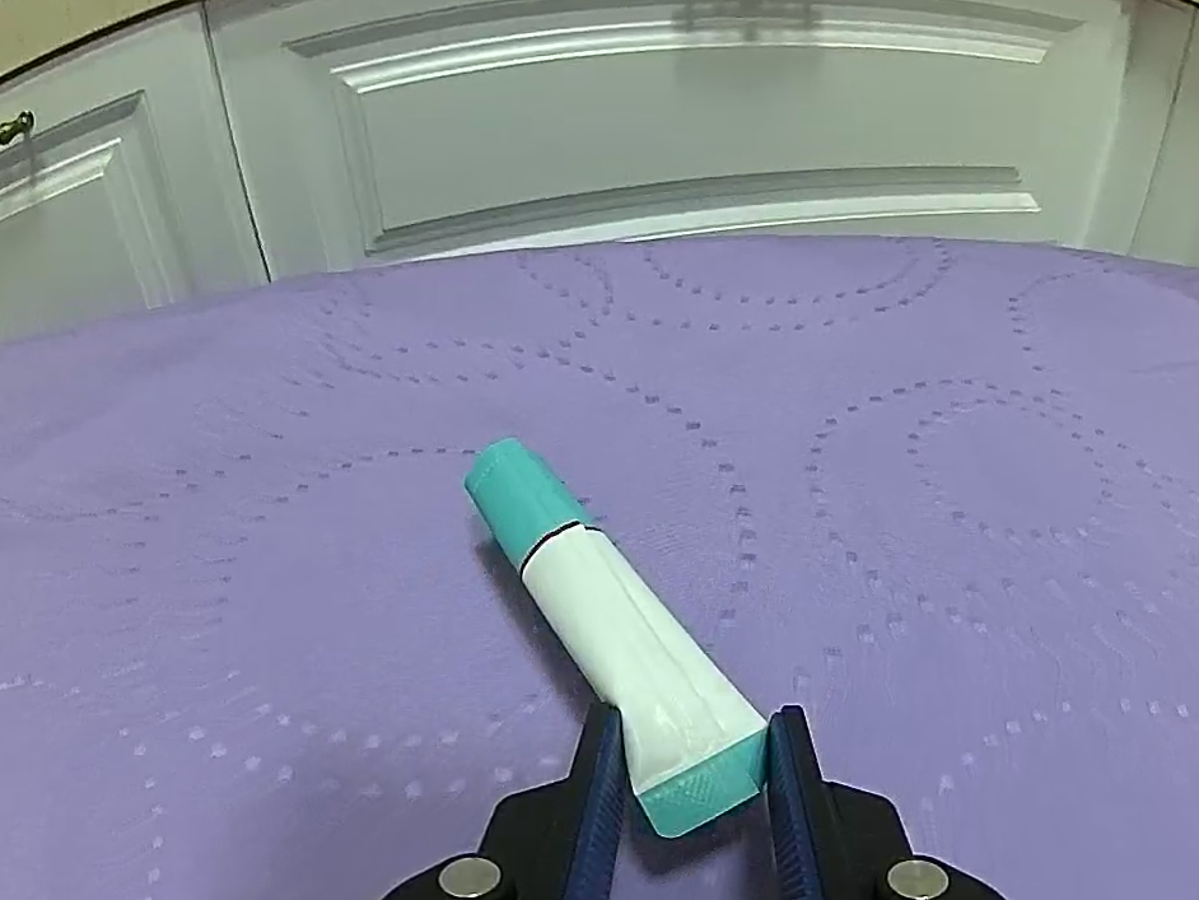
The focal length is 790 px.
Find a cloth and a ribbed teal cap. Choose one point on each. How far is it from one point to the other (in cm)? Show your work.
Cloth: pixel (140, 626), depth ~ 15.9 cm
Ribbed teal cap: pixel (522, 500), depth ~ 15.4 cm
Offset in the image plane ~ 10.9 cm
Depth offset = 15.9 - 15.4 = 0.5 cm
Distance = sqrt(offset in the image plane**2 + depth offset**2) = sqrt(10.9**2 + 0.5**2) = 10.9 cm
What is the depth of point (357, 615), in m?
0.166
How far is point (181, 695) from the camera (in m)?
0.148
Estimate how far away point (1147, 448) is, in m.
0.211
